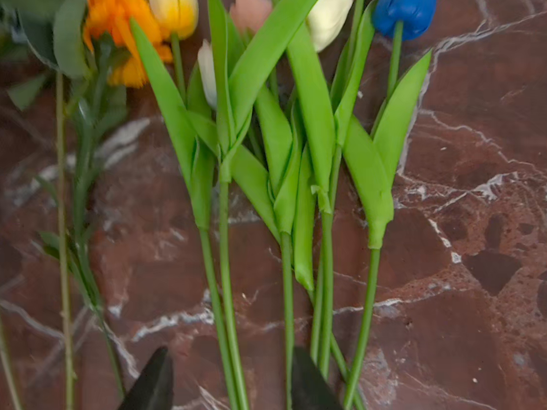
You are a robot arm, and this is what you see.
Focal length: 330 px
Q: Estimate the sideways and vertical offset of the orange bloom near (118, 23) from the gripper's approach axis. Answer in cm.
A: 5.9 cm left, 7.8 cm up
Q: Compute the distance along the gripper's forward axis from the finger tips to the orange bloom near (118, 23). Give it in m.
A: about 0.138 m
